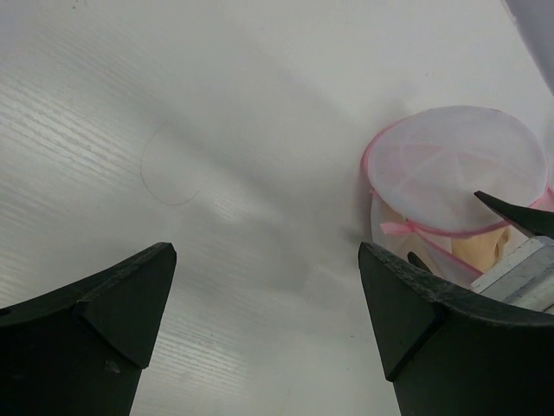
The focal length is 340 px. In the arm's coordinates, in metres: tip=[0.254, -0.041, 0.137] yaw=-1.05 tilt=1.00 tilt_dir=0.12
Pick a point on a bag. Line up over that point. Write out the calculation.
Bag: at (450, 173)
Going straight down, the gripper lands at: (184, 234)
Offset right in the picture ~ 0.205 m
Offset up in the picture ~ 0.048 m
Picture right, in the arm's axes = (cos(yaw), sin(yaw)) = (cos(-1.05), sin(-1.05)) = (0.498, -0.867)
Picture up, in the arm's axes = (-sin(yaw), cos(yaw)) = (0.867, 0.498)
Move = offset right * picture right + offset up * picture up = 0.205 * (0.498, -0.867) + 0.048 * (0.867, 0.498) = (0.144, -0.154) m
Target = tip + move = (0.254, -0.041) + (0.144, -0.154) = (0.398, -0.195) m
Length of the move = sqrt(0.144**2 + (-0.154)**2) = 0.211 m
Lined up before moving (within 0.02 m)? 0.211 >= 0.02, so no
